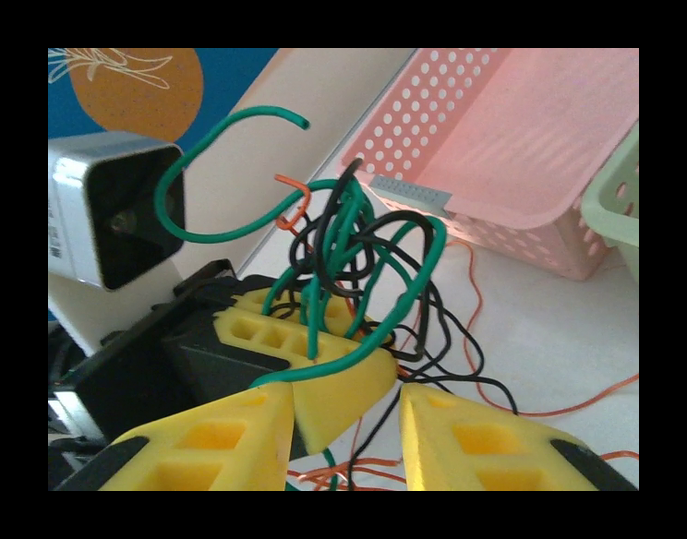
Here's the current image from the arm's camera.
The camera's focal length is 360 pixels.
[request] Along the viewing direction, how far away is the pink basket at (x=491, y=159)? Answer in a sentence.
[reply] The z-distance from the camera to the pink basket at (x=491, y=159) is 31.5 cm.
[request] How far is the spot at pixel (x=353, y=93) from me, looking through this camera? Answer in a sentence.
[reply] The camera is separated from the spot at pixel (x=353, y=93) by 60.5 cm.
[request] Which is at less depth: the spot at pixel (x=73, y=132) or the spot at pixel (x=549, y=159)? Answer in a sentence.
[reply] Comparing the spot at pixel (x=73, y=132) and the spot at pixel (x=549, y=159), the smaller distance from the camera belongs to the spot at pixel (x=549, y=159).
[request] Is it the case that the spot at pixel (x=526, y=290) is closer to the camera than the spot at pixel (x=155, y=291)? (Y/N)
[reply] N
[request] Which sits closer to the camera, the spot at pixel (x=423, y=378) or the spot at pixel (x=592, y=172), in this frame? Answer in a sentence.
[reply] Of the spot at pixel (x=423, y=378) and the spot at pixel (x=592, y=172), nearest the camera position is the spot at pixel (x=592, y=172).
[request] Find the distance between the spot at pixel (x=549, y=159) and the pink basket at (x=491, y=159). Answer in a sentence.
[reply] Measured in 3D, the distance from the spot at pixel (x=549, y=159) to the pink basket at (x=491, y=159) is 5.1 cm.
